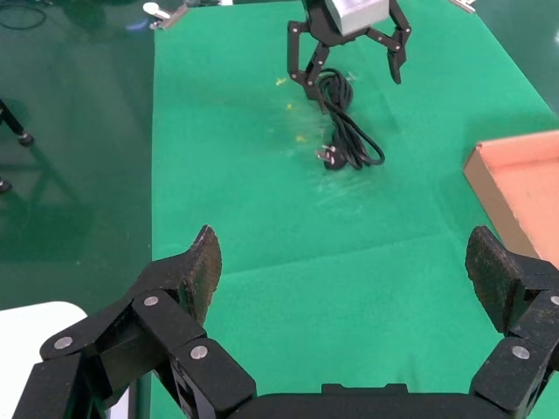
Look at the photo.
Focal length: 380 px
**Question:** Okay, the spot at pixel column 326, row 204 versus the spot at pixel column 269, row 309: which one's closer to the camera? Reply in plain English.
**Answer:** The spot at pixel column 269, row 309 is nearer.

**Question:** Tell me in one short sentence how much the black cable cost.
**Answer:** I can't tell the cable's price from a photo.

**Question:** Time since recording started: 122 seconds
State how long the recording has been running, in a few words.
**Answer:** 122 seconds

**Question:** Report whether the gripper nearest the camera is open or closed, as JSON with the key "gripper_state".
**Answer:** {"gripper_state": "open"}

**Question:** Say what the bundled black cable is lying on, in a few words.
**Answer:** On a green cloth-like surface

